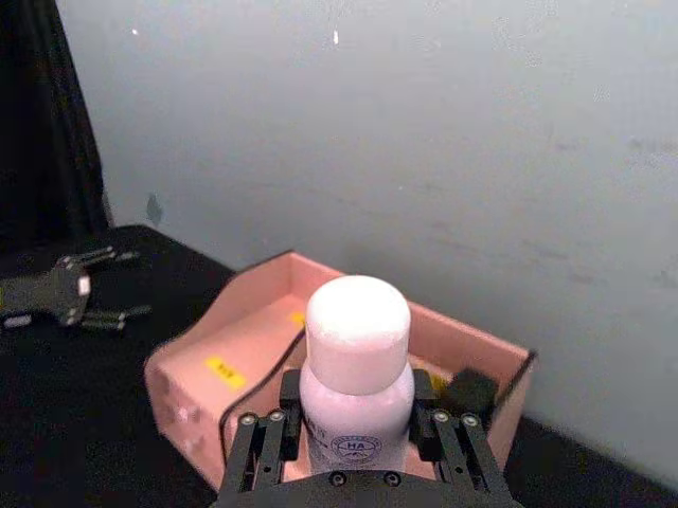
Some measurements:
Input: Estimate depth: point (628, 396). Report lengths in inches.
Output: 15 inches
Input: Give me the range from the camera to point (298, 141). Report lengths in inches.
Output: 21 inches
Input: Point (220, 68) or point (395, 125), which one's closer?
Output: point (395, 125)
Input: which one is more distant point (362, 111) or point (566, 296)
Output: point (362, 111)
Input: Straight-line distance, point (566, 296) to point (395, 125)? Report lengths in inches.
Output: 9 inches
Input: From point (220, 68), how far is point (628, 396)? Report lengths in inches.
Output: 24 inches
Input: Give the depth of point (97, 343) relative to the camera. Report lengths in inches.
Output: 21 inches
